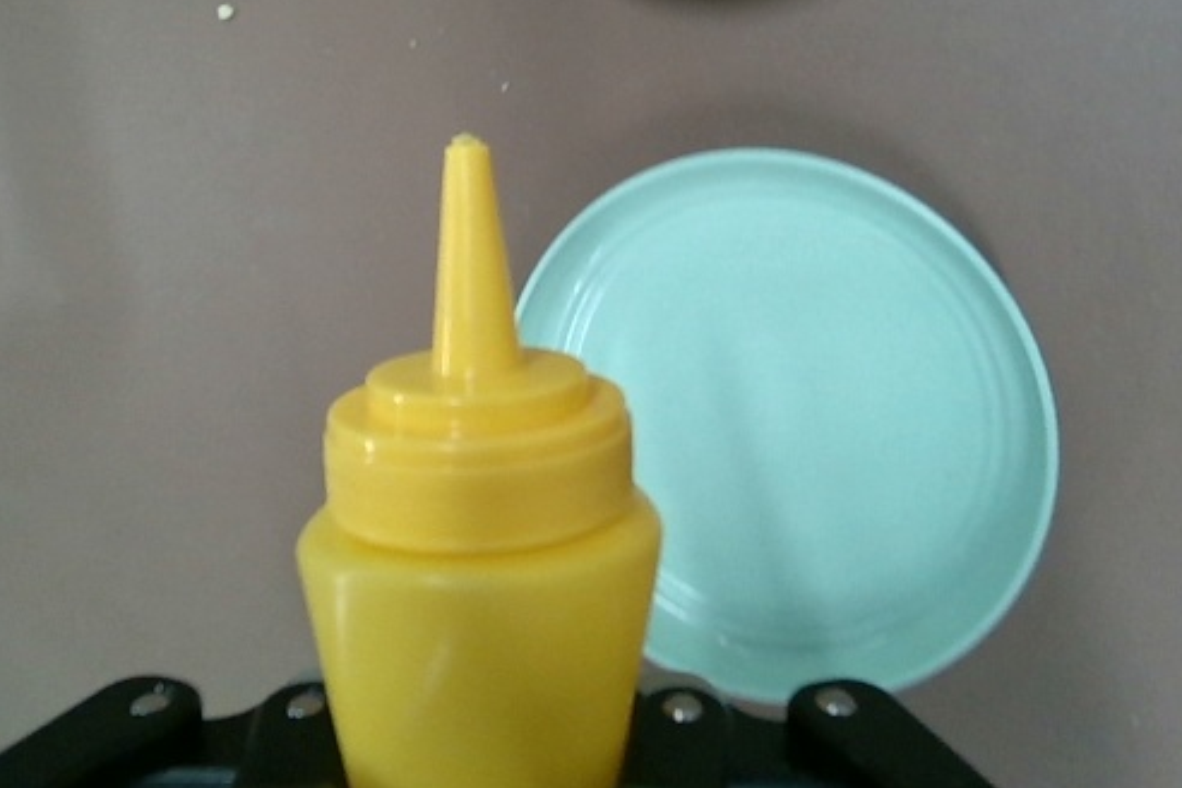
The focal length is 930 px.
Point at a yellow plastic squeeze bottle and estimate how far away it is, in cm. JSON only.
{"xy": [479, 556], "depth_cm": 9.0}
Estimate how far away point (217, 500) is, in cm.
48.6
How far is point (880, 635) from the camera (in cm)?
32.9
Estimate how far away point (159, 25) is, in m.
0.456
